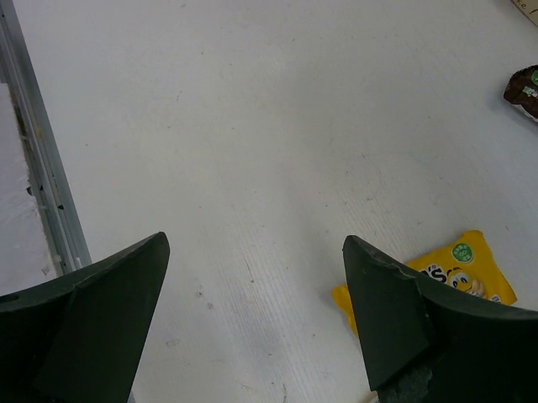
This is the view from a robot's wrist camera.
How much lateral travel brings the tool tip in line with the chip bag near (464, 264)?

Right 0.159 meters.

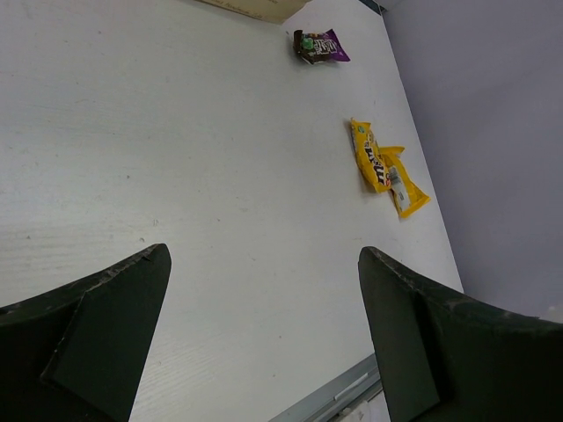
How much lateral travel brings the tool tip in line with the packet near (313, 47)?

Right 0.059 meters.

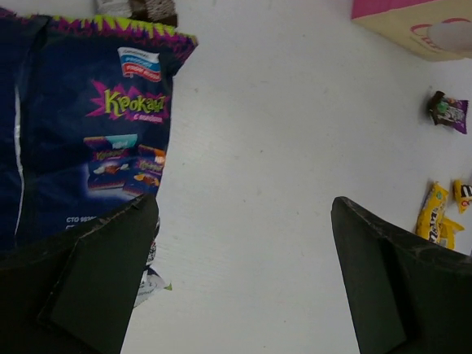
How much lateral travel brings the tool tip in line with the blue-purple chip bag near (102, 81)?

Left 0.086 meters.

